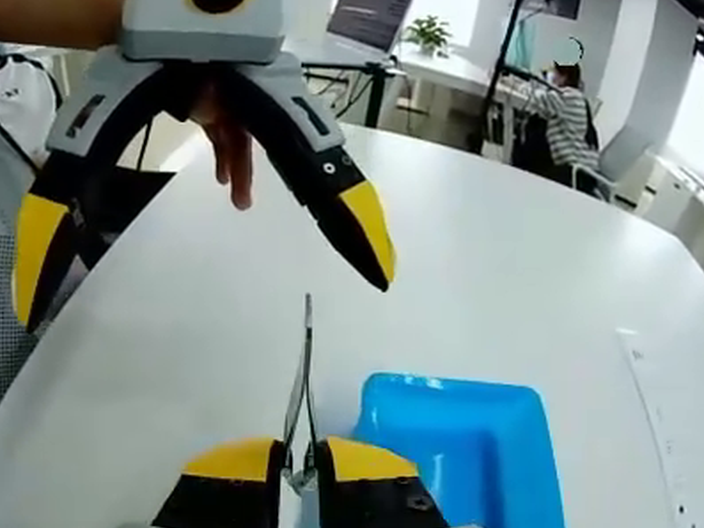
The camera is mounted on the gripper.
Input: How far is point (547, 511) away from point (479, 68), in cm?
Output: 333.5 cm
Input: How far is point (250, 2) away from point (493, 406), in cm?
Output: 26.5 cm
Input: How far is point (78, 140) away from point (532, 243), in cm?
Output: 52.0 cm
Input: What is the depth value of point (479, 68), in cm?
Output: 277.5 cm
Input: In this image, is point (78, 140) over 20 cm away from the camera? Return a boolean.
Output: False
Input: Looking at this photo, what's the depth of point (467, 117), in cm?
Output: 256.3 cm
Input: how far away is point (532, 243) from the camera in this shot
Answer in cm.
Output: 48.6 cm
